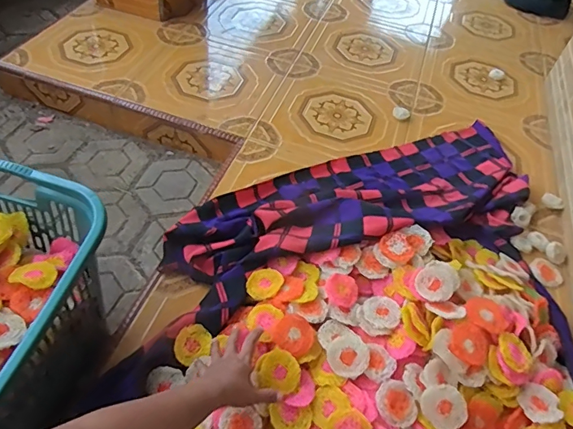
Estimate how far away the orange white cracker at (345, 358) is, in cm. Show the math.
Opposite edges: (350, 332), (350, 379)
Actual span ≈ 7.7 cm
Apparent span = 379 − 332 = 47 px
Focal length ≈ 450 px
Distance from the camera = focal length × actual span ÷ apparent span = 450 × 7.7 ÷ 47 = 73.7 cm
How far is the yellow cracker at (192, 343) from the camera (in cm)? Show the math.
Opposite edges: (190, 325), (190, 366)
Actual span ≈ 7.0 cm
Apparent span = 366 − 325 = 41 px
Distance from the camera = focal length × actual span ÷ apparent span = 450 × 7.0 ÷ 41 = 76.8 cm
